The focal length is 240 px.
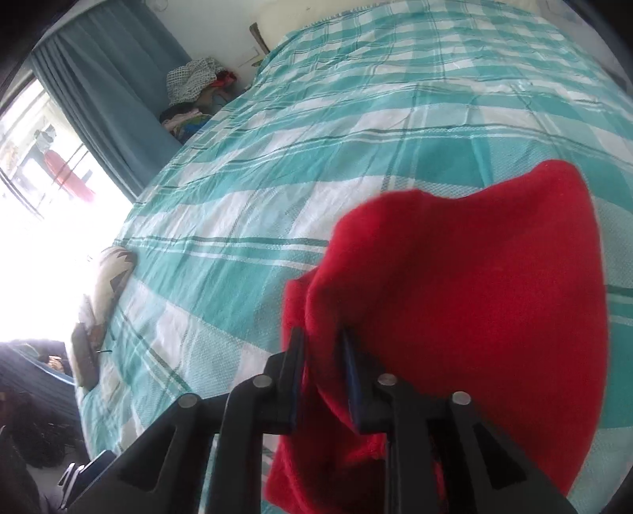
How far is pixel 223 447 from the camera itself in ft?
0.15

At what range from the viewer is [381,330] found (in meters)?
0.11

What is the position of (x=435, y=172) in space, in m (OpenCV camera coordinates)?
(0.097, -0.084, 0.176)

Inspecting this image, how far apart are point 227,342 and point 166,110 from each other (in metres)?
2.04

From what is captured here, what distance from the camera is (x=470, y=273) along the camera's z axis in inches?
4.27

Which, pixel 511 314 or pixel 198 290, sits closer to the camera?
pixel 511 314

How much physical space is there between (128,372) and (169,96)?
7.026 feet

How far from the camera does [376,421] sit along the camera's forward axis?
0.06m

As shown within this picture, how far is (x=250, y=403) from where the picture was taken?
6.5cm

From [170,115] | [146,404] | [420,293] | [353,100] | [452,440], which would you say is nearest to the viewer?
[452,440]

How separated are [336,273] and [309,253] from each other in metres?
0.07

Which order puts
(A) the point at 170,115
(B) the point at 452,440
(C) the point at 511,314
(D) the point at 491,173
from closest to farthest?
(B) the point at 452,440 → (C) the point at 511,314 → (D) the point at 491,173 → (A) the point at 170,115

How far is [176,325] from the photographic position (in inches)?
9.43

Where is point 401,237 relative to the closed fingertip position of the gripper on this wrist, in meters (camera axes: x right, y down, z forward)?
(0.044, -0.056, 0.000)

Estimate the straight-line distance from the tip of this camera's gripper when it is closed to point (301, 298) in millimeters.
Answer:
31

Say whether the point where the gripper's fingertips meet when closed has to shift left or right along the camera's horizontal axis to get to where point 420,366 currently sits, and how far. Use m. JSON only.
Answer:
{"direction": "right", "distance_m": 0.044}

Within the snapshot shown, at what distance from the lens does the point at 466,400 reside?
2.43 inches

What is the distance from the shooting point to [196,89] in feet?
4.19

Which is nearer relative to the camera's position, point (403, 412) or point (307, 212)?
point (403, 412)

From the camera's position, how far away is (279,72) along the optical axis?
2.803 feet

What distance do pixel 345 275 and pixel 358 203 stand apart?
0.09 meters

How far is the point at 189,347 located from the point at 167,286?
4.91 inches

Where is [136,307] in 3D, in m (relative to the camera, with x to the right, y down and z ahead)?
(-0.310, 0.058, 0.324)

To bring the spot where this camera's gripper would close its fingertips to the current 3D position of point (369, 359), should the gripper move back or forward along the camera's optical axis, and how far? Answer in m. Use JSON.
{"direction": "back", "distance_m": 0.040}

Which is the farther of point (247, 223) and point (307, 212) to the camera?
point (247, 223)

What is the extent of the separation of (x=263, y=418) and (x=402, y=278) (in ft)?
0.31

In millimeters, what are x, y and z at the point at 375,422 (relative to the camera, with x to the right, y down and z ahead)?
(17, 46, 63)
